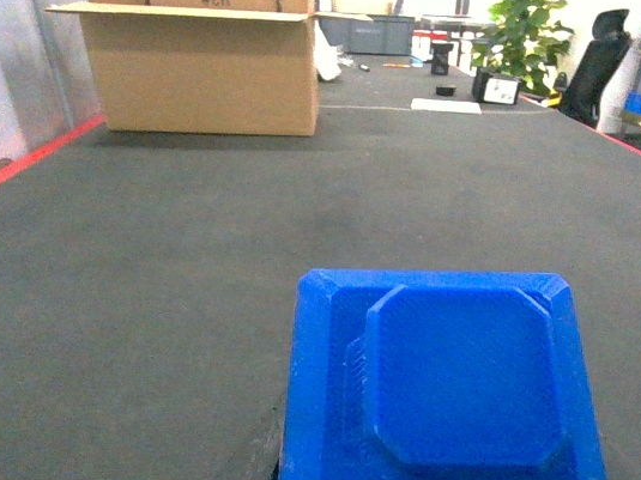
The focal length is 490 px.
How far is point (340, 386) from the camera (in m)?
0.067
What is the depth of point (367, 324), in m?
0.068
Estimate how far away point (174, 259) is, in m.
0.593
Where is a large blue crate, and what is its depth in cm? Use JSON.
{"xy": [440, 447], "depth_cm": 6.2}
